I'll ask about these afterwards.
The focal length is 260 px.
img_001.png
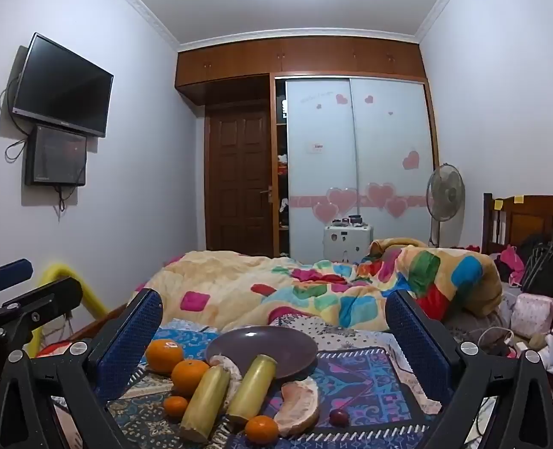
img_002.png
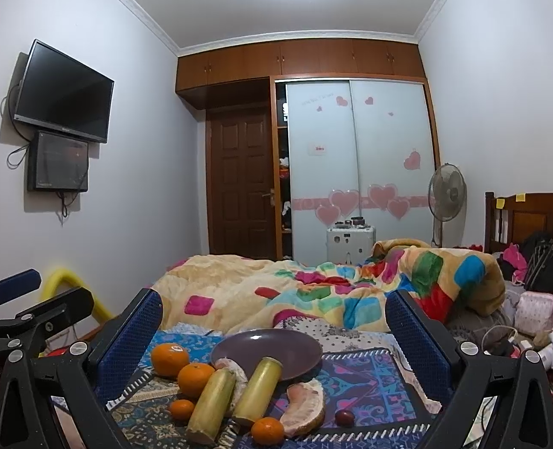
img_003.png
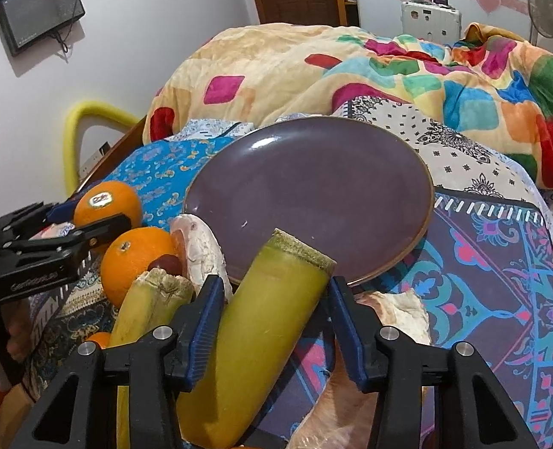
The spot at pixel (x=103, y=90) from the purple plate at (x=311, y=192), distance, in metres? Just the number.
1.36
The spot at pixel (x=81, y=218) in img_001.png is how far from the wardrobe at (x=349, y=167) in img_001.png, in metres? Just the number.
2.10
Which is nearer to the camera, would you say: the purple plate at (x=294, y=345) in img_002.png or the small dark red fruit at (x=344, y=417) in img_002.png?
small dark red fruit
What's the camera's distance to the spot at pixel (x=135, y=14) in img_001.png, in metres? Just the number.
1.41
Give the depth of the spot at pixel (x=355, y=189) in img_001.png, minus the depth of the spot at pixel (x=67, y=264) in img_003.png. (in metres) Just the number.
2.12
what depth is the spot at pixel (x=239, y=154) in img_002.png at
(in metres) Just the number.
2.96
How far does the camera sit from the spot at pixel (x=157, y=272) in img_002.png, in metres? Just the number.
2.10
